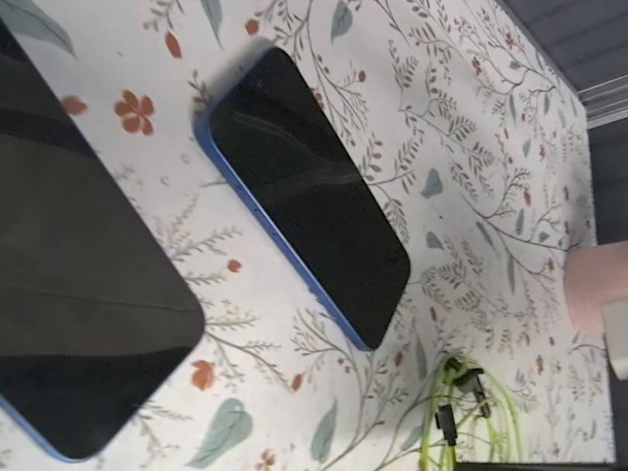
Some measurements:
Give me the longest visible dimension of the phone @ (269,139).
Approx. 14.4cm.
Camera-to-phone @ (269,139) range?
Approx. 24.1cm.
